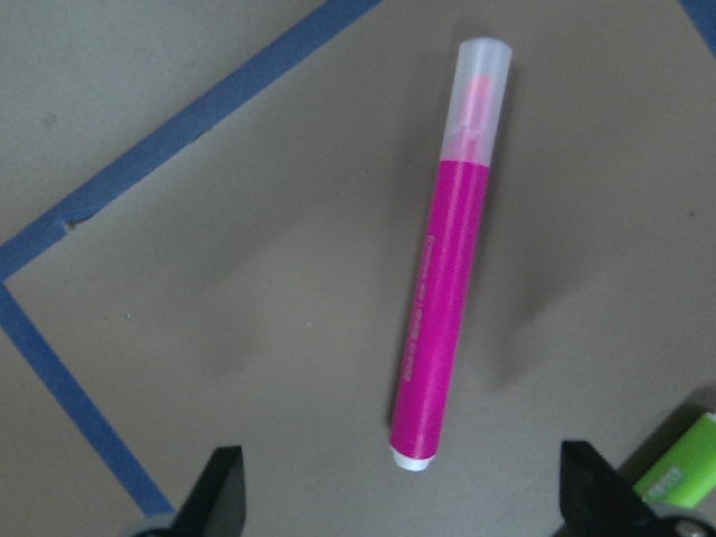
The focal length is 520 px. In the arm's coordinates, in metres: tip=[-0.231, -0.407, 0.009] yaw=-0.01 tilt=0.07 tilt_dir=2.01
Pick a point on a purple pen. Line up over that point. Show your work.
Purple pen: pixel (483, 58)
Spot straight below the gripper: (397, 447)
Offset right in the picture ~ 0.028 m
Offset up in the picture ~ 0.120 m
Picture right, in the arm's axes = (cos(yaw), sin(yaw)) = (cos(-0.01), sin(-0.01)) = (1.000, -0.010)
Picture up, in the arm's axes = (-sin(yaw), cos(yaw)) = (0.010, 1.000)
Move = offset right * picture right + offset up * picture up = 0.028 * (1.000, -0.010) + 0.120 * (0.010, 1.000) = (0.029, 0.120) m
Goal = tip + move = (-0.231, -0.407) + (0.029, 0.120) = (-0.202, -0.287) m
Length of the move = sqrt(0.029**2 + 0.120**2) = 0.123 m
Lined up before moving (within 0.02 m)? 0.123 >= 0.02, so no
